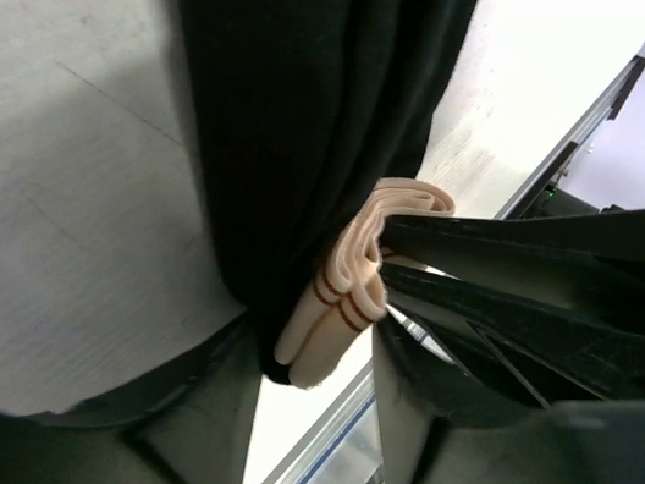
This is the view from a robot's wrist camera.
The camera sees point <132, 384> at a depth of 0.085 m.
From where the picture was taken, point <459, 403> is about 0.074 m away.
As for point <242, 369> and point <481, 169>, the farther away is point <481, 169>.
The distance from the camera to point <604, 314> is 0.136 m.
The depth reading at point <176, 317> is 0.117 m.
